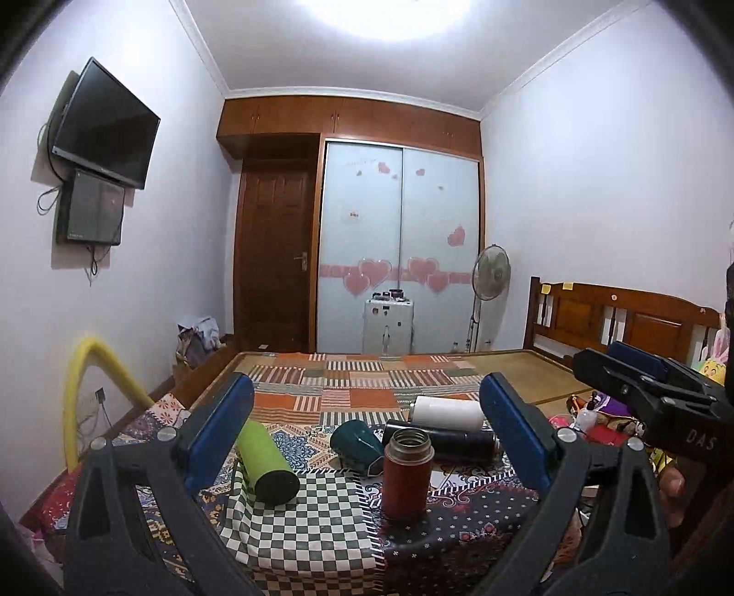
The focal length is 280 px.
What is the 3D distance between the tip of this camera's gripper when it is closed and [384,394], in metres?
1.043

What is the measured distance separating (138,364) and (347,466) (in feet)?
4.946

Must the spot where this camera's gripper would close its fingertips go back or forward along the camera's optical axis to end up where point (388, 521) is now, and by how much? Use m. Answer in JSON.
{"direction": "forward", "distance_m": 0.147}

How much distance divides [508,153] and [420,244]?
1.148 meters

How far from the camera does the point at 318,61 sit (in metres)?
1.662

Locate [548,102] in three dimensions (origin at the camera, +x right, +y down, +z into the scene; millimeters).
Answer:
(1288, -1373, 1345)

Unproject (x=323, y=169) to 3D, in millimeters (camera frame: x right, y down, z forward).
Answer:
(-383, -1086, 2256)

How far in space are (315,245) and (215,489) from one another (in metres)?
2.124

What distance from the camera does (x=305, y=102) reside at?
6.946ft

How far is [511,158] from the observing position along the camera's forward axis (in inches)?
76.27

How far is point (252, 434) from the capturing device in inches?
15.11

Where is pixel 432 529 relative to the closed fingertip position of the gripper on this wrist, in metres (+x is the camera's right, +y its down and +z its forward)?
(0.081, 0.260, 0.127)

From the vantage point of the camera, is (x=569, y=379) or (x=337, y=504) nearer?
(x=337, y=504)

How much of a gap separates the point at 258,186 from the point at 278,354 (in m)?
2.060

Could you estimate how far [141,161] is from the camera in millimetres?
995

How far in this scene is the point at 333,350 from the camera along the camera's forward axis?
7.918 ft

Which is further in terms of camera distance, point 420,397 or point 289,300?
point 289,300

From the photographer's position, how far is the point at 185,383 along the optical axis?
79.3 centimetres

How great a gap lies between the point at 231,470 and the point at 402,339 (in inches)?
70.92

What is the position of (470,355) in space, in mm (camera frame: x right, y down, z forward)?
(642, 377, 1660)

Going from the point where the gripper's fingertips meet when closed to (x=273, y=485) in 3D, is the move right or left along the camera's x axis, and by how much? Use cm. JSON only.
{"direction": "left", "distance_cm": 12.3}

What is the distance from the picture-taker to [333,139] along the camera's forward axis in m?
2.199

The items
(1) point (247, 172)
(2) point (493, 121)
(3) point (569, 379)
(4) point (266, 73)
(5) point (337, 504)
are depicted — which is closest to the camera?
(5) point (337, 504)

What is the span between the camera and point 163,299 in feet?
4.988

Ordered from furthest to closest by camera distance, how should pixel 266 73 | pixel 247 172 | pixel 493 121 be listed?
pixel 247 172 > pixel 493 121 > pixel 266 73

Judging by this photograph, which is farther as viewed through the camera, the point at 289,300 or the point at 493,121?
the point at 289,300

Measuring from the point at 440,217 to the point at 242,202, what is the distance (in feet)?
6.721
